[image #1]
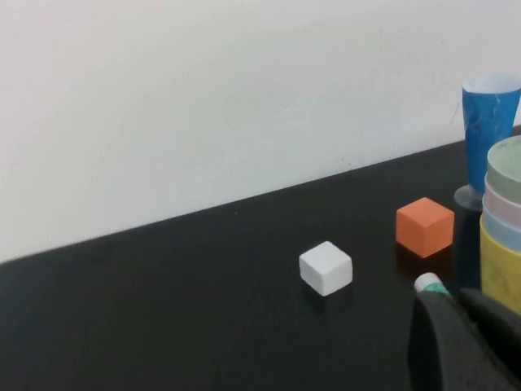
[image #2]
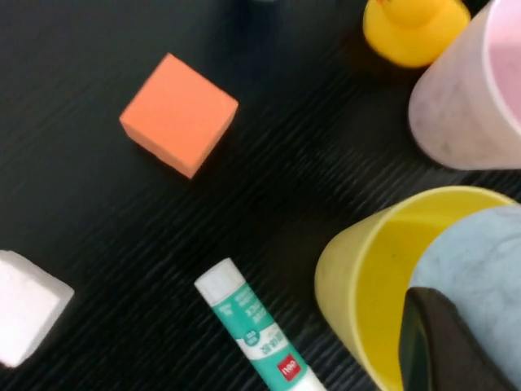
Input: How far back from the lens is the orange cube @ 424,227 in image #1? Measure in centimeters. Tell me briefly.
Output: Somewhere near 47 centimetres.
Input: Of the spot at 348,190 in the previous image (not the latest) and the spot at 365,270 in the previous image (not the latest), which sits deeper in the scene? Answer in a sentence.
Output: I'd go with the spot at 348,190 in the previous image (not the latest).
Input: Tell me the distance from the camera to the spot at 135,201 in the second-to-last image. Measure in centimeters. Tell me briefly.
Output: Somewhere near 59 centimetres.
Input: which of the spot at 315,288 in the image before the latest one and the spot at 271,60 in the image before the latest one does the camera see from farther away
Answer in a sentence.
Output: The spot at 271,60 in the image before the latest one is the more distant one.
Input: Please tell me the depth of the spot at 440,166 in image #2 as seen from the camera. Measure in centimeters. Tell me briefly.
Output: 28 centimetres.
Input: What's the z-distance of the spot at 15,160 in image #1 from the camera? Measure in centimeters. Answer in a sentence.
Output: It's about 52 centimetres away.
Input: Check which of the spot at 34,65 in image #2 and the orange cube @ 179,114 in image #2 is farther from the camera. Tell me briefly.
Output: Looks like the spot at 34,65 in image #2.
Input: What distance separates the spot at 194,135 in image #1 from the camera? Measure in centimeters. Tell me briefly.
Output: Around 57 centimetres.
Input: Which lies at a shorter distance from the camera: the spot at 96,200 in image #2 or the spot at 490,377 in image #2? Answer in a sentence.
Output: The spot at 490,377 in image #2 is closer to the camera.
